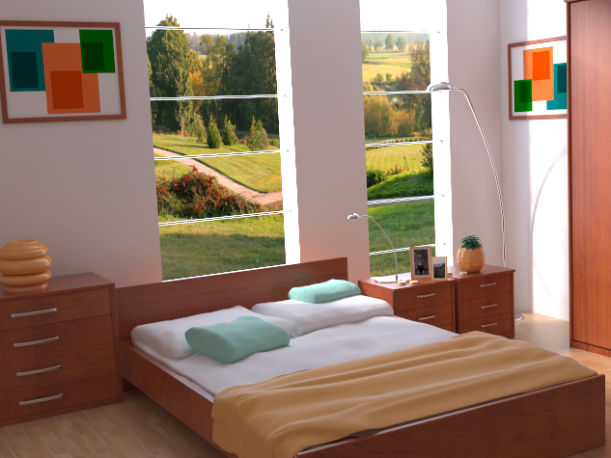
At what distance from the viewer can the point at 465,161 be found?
231 inches

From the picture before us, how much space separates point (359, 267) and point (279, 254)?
2.05 meters

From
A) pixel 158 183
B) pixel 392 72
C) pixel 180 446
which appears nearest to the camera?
pixel 180 446

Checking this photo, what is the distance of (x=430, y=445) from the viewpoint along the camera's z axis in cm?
306

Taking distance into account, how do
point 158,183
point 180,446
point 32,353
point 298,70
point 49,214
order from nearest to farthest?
point 180,446, point 32,353, point 49,214, point 298,70, point 158,183

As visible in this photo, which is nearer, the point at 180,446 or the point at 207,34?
the point at 180,446

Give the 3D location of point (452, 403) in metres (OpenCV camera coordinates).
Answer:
(0.55, 0.65, 3.18)

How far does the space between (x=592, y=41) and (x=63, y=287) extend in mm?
3076

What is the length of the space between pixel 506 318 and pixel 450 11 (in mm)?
2073

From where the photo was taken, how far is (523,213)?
5.89m

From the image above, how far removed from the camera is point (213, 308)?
476cm

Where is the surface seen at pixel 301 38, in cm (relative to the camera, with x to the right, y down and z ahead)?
(-2, -115, 517)

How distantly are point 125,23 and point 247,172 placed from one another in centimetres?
278

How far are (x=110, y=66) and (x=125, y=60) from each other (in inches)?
3.7

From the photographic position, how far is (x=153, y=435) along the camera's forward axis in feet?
12.7

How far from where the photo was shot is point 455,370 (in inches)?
139

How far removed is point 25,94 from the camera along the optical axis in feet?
14.5

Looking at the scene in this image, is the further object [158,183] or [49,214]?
[158,183]

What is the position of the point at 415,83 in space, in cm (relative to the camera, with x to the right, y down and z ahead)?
(98, -129, 758)

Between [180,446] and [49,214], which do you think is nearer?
[180,446]

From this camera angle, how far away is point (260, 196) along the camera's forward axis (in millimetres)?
7359

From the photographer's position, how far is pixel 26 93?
4416mm

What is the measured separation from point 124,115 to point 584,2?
2.58m
